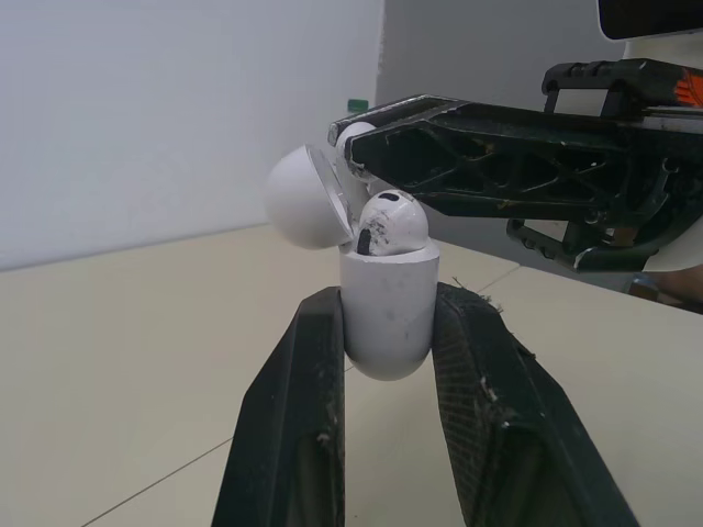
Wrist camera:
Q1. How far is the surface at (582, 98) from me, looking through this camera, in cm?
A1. 12.4 cm

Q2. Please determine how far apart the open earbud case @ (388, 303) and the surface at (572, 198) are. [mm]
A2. 69 mm

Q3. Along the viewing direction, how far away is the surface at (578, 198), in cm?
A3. 11.8 cm

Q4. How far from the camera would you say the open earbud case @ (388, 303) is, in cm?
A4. 8.2 cm

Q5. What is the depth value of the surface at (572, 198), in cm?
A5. 11.8 cm

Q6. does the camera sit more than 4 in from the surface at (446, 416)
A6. no

